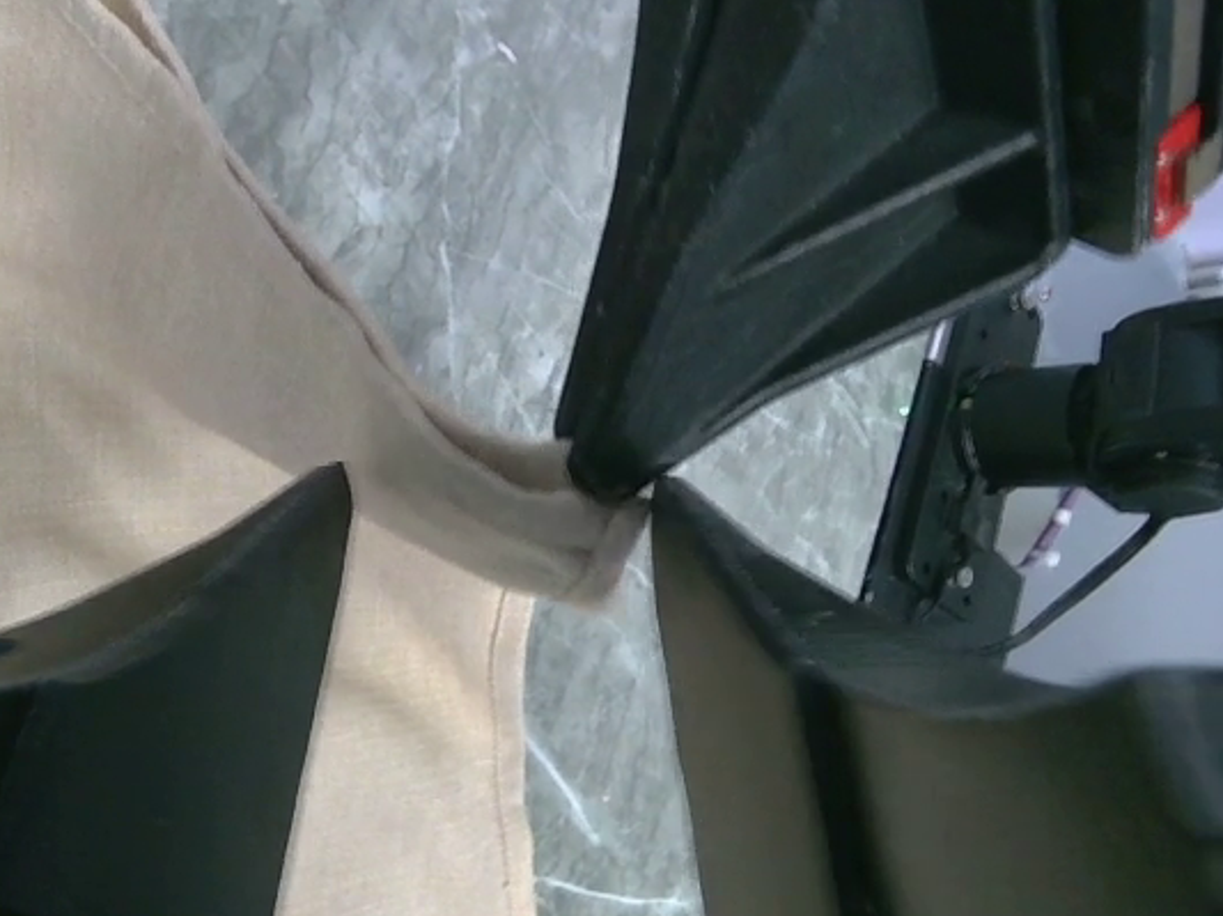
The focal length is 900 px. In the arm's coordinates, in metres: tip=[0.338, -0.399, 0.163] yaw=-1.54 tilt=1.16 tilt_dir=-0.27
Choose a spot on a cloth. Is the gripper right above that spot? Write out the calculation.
Cloth: at (79, 345)
Going straight down, the gripper lands at: (496, 493)
Offset right in the image ≈ -0.050 m
Offset up in the image ≈ 0.042 m
Image right, in the arm's axes = (cos(yaw), sin(yaw)) = (cos(-1.54), sin(-1.54)) = (0.031, -1.000)
Image up, in the arm's axes = (-sin(yaw), cos(yaw)) = (1.000, 0.031)
Move = offset right · image right + offset up · image up = -0.050 · (0.031, -1.000) + 0.042 · (1.000, 0.031) = (0.040, 0.051) m
Target = tip + move = (0.338, -0.399) + (0.040, 0.051) = (0.378, -0.348) m
Length of the move = √(0.040² + 0.051²) = 0.065 m
Lined up (within 0.02 m)? 0.065 ≥ 0.02, so no
